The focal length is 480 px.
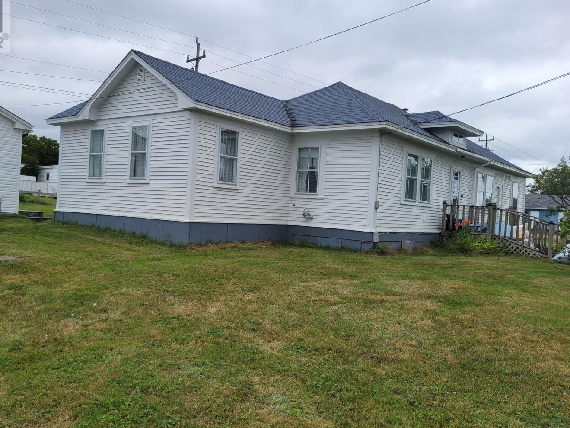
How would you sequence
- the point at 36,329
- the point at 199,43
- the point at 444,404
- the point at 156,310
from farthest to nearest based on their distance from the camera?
the point at 199,43, the point at 156,310, the point at 36,329, the point at 444,404

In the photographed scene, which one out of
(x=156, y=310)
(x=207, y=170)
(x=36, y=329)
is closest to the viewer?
(x=36, y=329)

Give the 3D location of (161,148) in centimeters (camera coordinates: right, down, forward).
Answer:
(-330, -175, 1276)

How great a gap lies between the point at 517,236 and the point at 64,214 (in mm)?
14682

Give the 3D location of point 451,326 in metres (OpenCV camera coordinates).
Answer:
(2.04, 1.37, 5.92)

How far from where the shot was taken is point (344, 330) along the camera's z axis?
5.54 m

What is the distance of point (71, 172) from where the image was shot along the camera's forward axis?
1556 centimetres

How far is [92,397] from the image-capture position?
3.64 m

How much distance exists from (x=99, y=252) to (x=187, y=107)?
13.5ft

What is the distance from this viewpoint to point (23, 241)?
10611 mm

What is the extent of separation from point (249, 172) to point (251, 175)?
14 cm

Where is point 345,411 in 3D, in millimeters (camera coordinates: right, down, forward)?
(465, 1507, 3679)

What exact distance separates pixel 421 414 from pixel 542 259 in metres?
12.7

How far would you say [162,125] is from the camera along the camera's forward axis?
41.8ft

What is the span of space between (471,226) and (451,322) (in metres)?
11.2

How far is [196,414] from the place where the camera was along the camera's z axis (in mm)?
3489

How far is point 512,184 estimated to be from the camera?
2446 centimetres

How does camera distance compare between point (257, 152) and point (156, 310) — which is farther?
point (257, 152)

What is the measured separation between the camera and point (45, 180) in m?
48.9

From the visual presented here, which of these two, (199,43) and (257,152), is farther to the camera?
(199,43)

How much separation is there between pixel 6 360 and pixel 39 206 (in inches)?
1059

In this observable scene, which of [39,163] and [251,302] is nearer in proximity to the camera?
[251,302]

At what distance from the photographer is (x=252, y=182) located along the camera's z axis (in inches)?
540
